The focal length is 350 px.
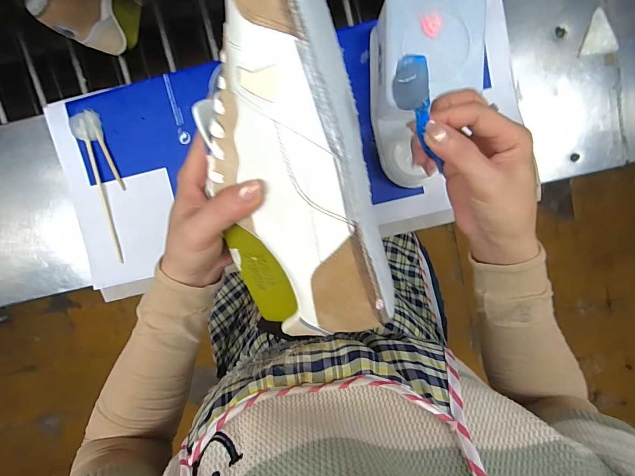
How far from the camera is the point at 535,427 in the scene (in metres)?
0.206

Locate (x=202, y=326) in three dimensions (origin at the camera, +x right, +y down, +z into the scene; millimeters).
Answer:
(-105, 81, 322)

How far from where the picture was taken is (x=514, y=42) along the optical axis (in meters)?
0.434

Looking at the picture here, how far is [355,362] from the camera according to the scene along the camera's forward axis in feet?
0.817

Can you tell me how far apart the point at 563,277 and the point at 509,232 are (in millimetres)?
1254

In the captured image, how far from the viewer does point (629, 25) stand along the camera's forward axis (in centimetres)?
43.2

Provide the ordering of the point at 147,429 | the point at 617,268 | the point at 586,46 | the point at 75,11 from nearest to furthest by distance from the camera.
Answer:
the point at 147,429, the point at 75,11, the point at 586,46, the point at 617,268

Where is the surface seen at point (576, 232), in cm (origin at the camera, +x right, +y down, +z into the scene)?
(90.0, -2.0, 121.7)

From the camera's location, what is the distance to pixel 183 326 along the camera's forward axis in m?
0.301

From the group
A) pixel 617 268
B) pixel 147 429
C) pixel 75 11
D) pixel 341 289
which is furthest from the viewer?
pixel 617 268

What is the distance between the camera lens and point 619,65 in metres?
0.441

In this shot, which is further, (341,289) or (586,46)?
(586,46)

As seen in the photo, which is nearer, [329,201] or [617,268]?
[329,201]

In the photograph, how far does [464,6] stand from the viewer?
329 mm

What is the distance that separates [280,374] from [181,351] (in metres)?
0.112

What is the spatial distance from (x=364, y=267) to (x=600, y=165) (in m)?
0.420

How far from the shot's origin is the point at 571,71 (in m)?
0.438

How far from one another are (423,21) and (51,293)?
22.94 inches

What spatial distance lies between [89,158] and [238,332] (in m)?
0.303

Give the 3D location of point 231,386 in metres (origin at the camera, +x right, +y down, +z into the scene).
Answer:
(-0.062, 0.107, 0.252)

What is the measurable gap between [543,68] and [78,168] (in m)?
0.612

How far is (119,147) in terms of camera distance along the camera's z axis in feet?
1.522

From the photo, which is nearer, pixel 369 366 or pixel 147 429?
pixel 369 366
